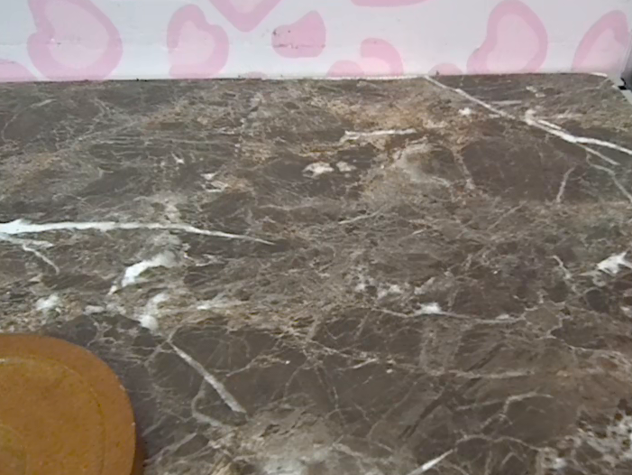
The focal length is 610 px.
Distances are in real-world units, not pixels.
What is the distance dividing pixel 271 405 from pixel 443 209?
0.137 m

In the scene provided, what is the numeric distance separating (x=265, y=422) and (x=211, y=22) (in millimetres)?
293

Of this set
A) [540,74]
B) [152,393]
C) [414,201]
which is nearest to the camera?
[152,393]

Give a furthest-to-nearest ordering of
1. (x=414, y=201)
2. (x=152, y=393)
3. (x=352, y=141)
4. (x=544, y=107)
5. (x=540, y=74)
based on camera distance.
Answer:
(x=540, y=74) → (x=544, y=107) → (x=352, y=141) → (x=414, y=201) → (x=152, y=393)

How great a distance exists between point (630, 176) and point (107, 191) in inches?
11.05

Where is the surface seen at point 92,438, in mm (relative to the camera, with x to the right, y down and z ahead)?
(-72, 63, 207)

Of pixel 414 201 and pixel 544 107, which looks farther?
pixel 544 107

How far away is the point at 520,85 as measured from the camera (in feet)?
1.327

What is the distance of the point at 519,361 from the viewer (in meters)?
0.236

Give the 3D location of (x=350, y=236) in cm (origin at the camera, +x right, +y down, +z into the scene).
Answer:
(1.9, 0.1, 29.5)

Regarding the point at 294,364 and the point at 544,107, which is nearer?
the point at 294,364

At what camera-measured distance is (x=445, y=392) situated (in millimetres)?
226

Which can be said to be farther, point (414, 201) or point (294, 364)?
point (414, 201)

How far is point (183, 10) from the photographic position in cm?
42.8

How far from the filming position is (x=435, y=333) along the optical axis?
0.248 meters

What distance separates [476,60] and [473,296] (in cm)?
24.6

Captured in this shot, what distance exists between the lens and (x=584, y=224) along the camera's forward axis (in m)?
0.298

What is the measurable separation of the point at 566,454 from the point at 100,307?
0.193 m

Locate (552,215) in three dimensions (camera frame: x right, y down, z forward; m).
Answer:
(0.124, -0.010, 0.304)

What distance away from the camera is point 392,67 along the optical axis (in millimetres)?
455

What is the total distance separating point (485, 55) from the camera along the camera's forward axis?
0.453 m

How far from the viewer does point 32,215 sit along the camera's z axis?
12.26 inches

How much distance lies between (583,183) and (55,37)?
345mm
